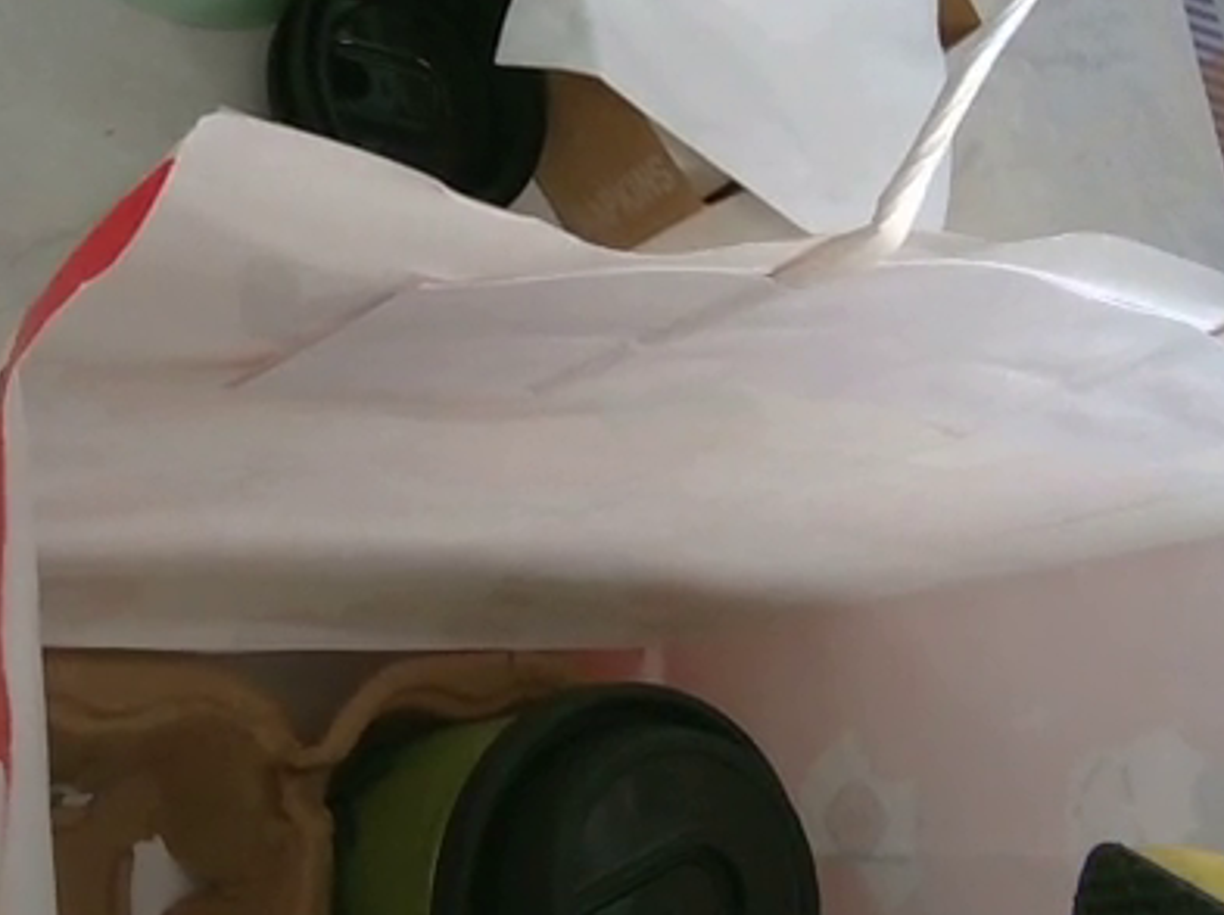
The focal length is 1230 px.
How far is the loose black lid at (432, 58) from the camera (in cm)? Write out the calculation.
Physical span ≈ 8.8 cm
Edges: (290, 3), (545, 103)
Span in the image = √((545 - 290)² + (103 - 3)²) = 274 px
Distance = focal length × physical span / span in the image = 1230 × 8.8 / 274 = 39.5 cm
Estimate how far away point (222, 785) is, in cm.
30.4
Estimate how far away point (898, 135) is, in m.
0.45
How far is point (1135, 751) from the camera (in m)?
0.21
